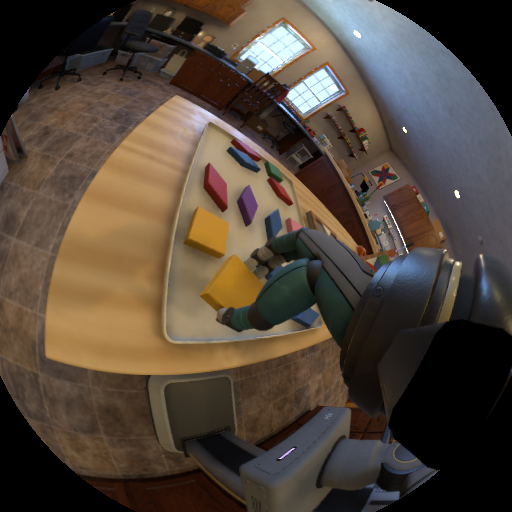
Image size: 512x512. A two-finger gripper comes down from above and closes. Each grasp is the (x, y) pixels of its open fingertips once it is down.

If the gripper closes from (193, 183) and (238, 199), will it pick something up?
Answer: No

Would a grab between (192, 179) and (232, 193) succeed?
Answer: Yes

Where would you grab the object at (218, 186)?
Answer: [[192, 181], [231, 193]]

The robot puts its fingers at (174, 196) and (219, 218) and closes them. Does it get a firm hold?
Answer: No

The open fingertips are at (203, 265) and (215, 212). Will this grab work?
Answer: Yes

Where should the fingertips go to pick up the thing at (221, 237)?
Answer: [[181, 222], [228, 245]]

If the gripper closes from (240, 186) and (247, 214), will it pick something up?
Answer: No

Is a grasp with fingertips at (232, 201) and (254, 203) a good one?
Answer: Yes

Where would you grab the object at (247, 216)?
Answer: [[239, 183], [255, 222]]

